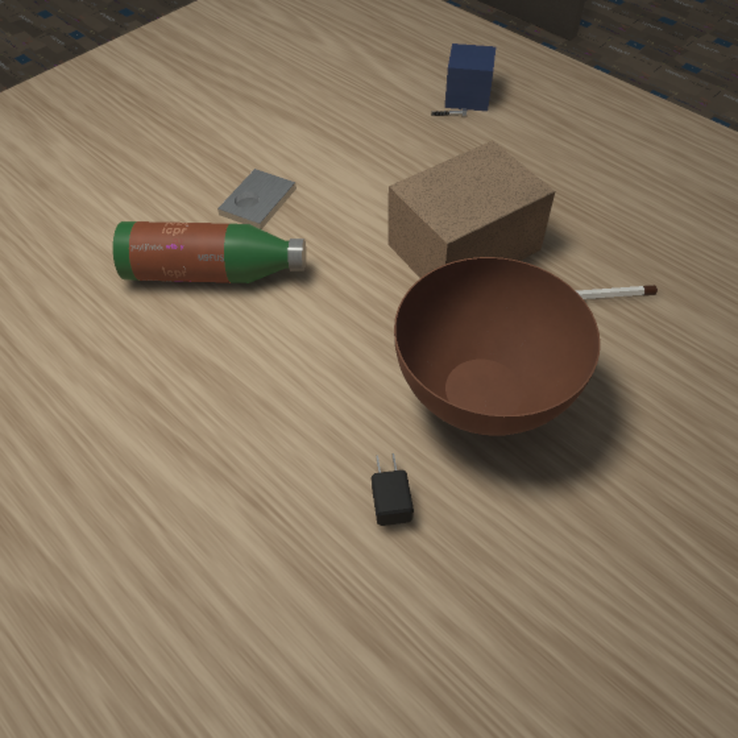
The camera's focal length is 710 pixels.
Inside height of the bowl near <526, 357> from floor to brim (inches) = 3.2in
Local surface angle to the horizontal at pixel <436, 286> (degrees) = 80°
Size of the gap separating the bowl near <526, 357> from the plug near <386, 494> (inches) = 1.7in
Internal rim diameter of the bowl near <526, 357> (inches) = 6.0in
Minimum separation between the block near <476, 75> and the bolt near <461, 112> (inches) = 0.3in
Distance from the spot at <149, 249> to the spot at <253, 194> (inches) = 6.0in
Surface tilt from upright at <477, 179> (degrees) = 90°
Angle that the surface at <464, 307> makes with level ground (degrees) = 59°
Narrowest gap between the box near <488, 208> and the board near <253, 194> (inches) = 5.0in
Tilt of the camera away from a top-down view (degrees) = 36°
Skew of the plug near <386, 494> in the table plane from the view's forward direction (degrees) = 6°
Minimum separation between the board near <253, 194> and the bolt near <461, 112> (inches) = 7.7in
